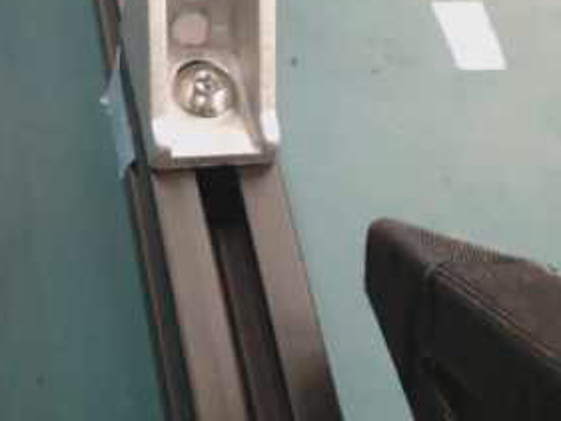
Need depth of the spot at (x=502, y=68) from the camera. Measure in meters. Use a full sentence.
In this image, the depth of the spot at (x=502, y=68) is roughly 0.256 meters.
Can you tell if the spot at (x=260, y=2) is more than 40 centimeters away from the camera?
No
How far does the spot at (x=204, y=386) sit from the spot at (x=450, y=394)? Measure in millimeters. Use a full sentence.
A string stretched from the spot at (x=450, y=394) to the spot at (x=204, y=386) would measure 35 millimeters.
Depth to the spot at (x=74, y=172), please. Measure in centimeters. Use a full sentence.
Measured from the camera, the spot at (x=74, y=172) is 21.9 centimeters away.
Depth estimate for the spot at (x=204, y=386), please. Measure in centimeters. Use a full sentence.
The spot at (x=204, y=386) lies at roughly 16.3 centimeters from the camera.
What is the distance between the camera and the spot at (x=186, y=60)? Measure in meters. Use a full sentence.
Along the camera's viewing axis, the spot at (x=186, y=60) is 0.186 meters out.
